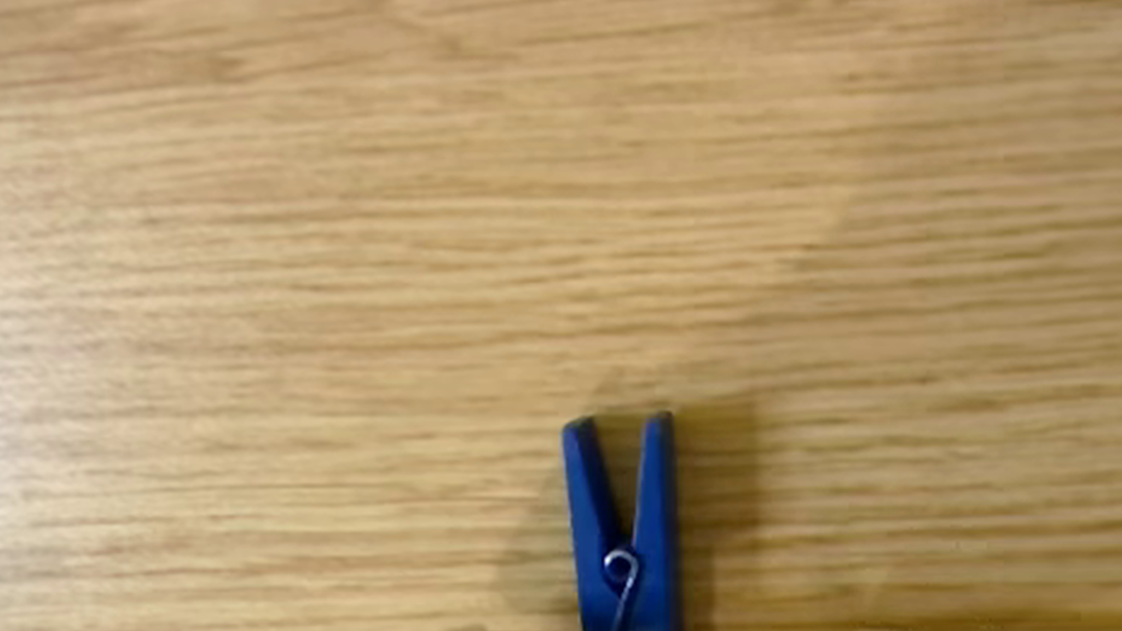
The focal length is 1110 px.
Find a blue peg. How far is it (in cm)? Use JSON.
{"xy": [632, 617], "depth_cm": 13.6}
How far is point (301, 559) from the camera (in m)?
0.153
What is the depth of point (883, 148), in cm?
12.8
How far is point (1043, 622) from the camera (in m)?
0.130
